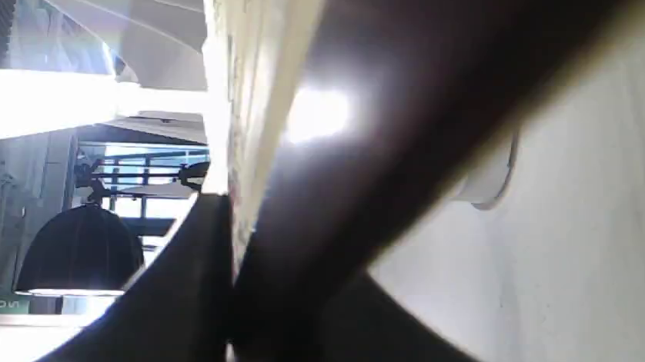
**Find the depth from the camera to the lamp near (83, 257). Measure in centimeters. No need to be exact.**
356 centimeters.

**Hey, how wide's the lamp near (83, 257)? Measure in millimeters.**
568 millimeters.

